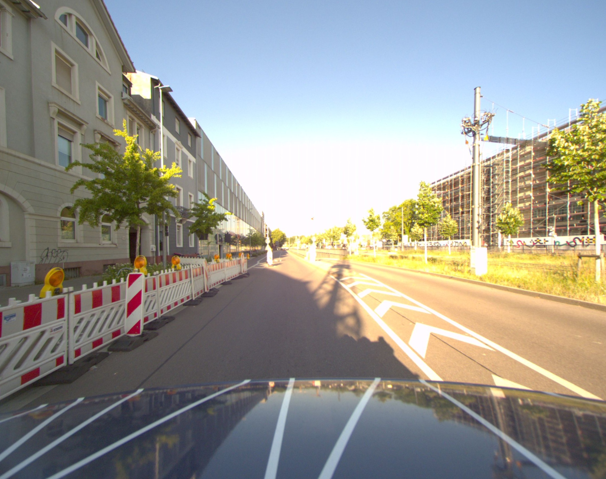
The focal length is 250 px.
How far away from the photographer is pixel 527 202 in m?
49.8

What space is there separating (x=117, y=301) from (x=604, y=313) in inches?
375

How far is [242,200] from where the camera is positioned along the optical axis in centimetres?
6526

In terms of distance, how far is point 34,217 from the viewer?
32.8 ft

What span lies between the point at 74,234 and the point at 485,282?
18624 millimetres

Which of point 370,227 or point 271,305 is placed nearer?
point 271,305

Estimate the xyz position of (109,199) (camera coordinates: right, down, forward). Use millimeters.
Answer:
(-7608, -1559, 9682)

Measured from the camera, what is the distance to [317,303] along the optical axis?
749 centimetres

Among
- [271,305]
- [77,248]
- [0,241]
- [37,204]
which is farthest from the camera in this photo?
[77,248]

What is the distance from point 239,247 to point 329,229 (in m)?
21.5

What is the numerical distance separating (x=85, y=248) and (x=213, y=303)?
32.1ft

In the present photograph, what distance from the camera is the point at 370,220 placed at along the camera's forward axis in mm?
28255

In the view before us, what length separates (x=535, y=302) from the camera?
7033 mm

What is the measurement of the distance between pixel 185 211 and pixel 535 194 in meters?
60.1

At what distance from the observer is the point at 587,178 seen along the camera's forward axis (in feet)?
29.4

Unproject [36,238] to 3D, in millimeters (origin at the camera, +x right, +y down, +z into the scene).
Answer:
(-11125, -31, 10045)

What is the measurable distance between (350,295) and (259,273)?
9.45 meters

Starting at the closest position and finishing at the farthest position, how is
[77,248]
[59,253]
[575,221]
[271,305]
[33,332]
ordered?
[33,332] < [271,305] < [59,253] < [77,248] < [575,221]

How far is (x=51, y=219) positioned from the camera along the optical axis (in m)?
10.8

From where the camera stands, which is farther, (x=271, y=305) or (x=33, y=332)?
(x=271, y=305)

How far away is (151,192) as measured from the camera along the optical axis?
1063cm

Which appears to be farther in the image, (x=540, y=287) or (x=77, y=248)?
(x=77, y=248)

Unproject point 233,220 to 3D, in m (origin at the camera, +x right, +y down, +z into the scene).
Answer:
(-14.64, -4.01, 52.50)
